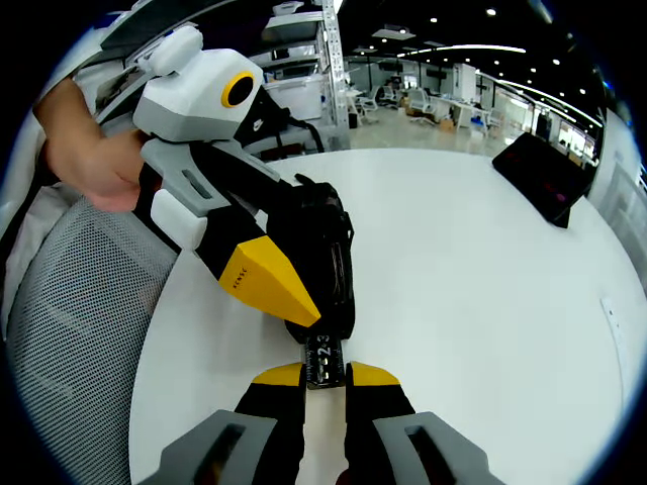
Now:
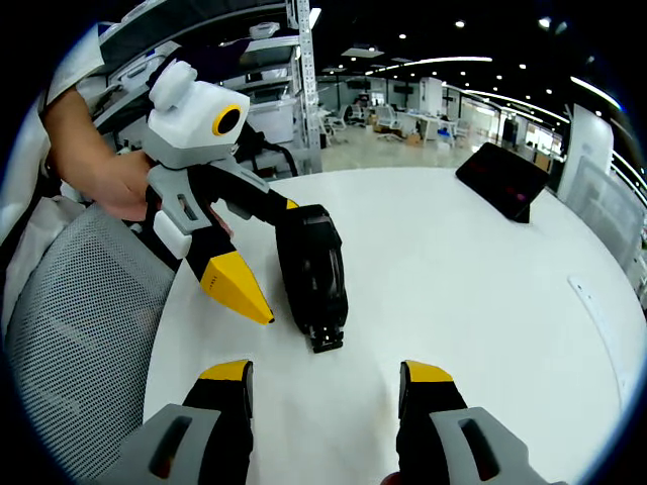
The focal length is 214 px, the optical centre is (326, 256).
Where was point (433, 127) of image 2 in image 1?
[466, 114]
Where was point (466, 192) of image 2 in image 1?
[502, 185]
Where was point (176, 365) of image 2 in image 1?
[166, 357]
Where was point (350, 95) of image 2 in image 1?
[382, 76]
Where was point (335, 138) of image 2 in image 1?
[366, 119]
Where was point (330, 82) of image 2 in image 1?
[361, 62]
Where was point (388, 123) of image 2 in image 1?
[421, 107]
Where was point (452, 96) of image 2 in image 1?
[486, 85]
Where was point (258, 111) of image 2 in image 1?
[283, 87]
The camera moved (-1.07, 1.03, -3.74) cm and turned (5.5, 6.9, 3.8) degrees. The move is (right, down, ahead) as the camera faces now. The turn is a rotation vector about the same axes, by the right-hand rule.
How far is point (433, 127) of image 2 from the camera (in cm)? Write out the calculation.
In image 1: (466, 114)
Lens distortion: too large to triangulate
Estimated depth ~ 337.2 cm
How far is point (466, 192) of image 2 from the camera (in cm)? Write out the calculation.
In image 1: (502, 185)
Lens distortion: too large to triangulate
Estimated depth ~ 38.4 cm
